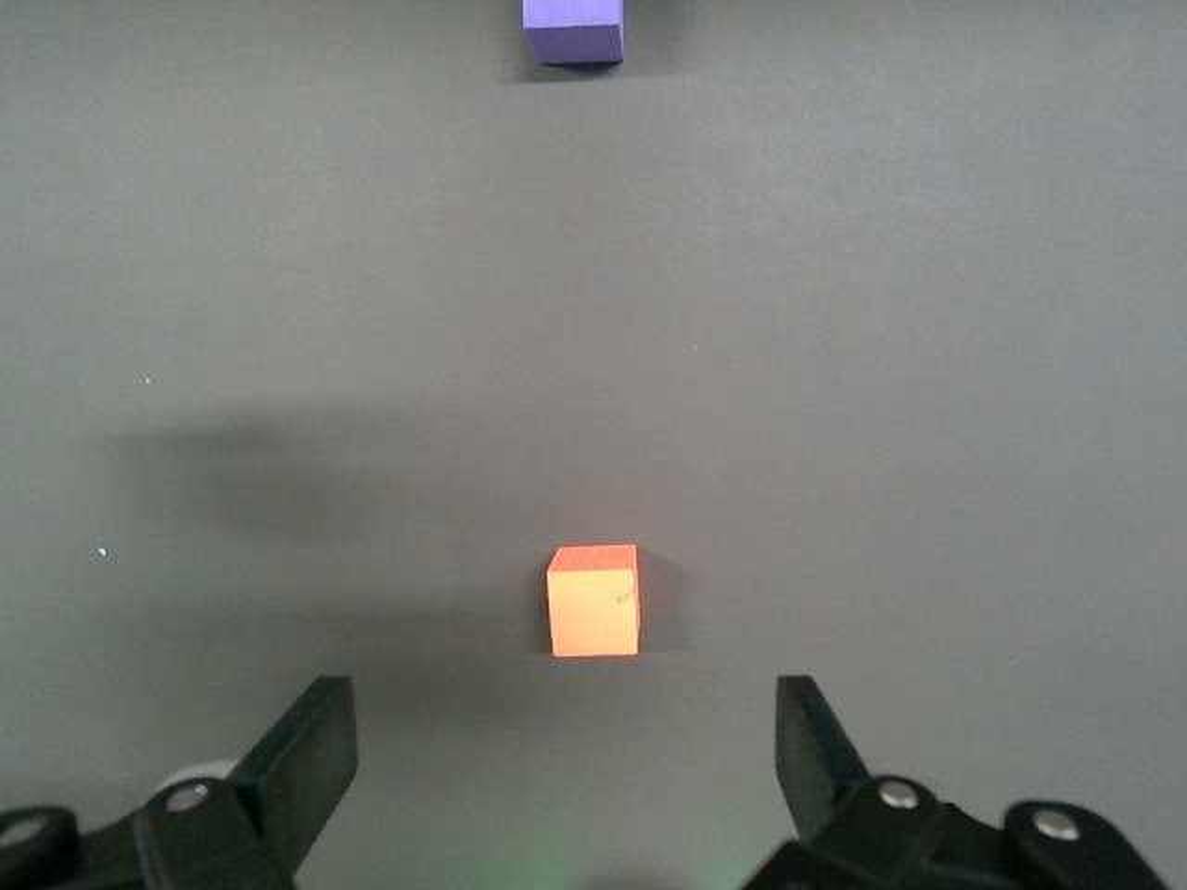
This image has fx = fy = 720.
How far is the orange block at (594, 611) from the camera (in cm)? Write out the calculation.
Real size ~ 8.1 cm
Endpoints: (591, 545), (596, 654)
Apparent size = sqrt((596 - 591)**2 + (654 - 545)**2) = 109 px
Depth = focal length * real size / apparent size = 720 * 8.1 / 109 = 53.5 cm
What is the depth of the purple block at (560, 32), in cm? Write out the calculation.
Real size ~ 6.2 cm
Endpoints: (525, 32), (622, 32)
Apparent size = 622 - 525 = 97 px
Depth = focal length * real size / apparent size = 720 * 6.2 / 97 = 46.0 cm
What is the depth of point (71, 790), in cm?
62.5
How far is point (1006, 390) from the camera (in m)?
0.514
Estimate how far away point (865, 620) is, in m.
0.546
